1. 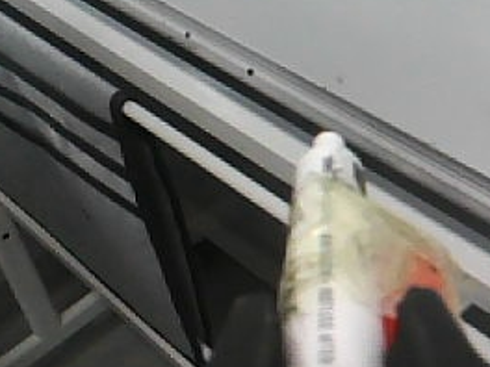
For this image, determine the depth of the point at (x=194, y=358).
Around 79.1 centimeters.
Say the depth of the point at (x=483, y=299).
Around 37.3 centimeters.
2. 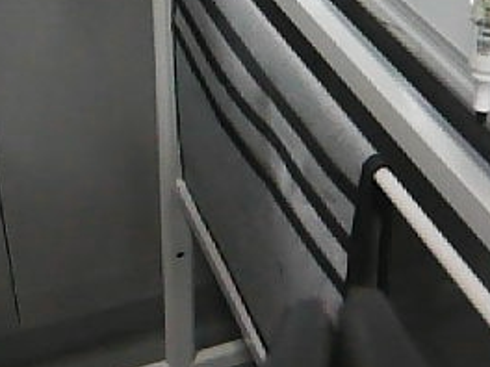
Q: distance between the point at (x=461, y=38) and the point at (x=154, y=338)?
Around 107.3 centimeters.
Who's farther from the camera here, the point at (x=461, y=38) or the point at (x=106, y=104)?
The point at (x=106, y=104).
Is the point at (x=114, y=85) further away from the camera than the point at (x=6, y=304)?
No.
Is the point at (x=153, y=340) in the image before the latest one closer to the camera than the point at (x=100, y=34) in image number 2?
Yes.
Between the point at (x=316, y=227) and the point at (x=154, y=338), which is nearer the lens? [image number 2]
The point at (x=316, y=227).
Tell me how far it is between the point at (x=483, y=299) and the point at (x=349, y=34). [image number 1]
Around 12.4 centimeters.
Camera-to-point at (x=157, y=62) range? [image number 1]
Around 50.9 centimeters.
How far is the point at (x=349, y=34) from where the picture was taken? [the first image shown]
Around 34.6 centimeters.
